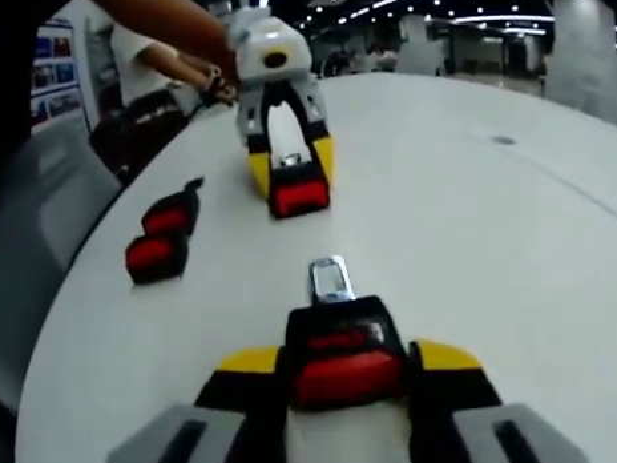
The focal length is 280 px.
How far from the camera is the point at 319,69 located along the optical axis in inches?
207.37

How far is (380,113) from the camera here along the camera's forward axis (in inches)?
20.62

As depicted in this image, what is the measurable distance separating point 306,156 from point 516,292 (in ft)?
1.004

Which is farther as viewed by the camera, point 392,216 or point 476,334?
point 392,216

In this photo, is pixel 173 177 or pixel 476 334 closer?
pixel 476 334

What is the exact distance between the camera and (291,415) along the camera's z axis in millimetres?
106

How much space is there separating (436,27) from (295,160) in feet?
20.745

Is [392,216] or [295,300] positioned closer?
[295,300]

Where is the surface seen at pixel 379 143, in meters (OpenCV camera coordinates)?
(0.098, -0.124, 0.369)

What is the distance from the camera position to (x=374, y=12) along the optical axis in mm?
4606

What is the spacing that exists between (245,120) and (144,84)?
42.31 inches

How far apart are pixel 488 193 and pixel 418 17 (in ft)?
21.104

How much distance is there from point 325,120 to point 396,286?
187 millimetres

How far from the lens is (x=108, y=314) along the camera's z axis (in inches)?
6.99

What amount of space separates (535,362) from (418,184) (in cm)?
19.7

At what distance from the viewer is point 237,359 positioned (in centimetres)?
9.3

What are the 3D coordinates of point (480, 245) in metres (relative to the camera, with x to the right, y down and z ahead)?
(0.119, 0.011, 0.169)

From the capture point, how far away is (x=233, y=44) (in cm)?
22.7

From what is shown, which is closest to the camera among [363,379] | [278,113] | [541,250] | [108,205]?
[363,379]

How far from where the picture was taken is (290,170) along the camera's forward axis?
25.6 cm

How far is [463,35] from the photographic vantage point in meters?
4.020

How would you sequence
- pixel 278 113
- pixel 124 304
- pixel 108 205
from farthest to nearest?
pixel 278 113
pixel 108 205
pixel 124 304

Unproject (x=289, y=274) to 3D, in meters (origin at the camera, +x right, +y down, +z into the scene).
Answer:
(-0.013, 0.029, 0.184)
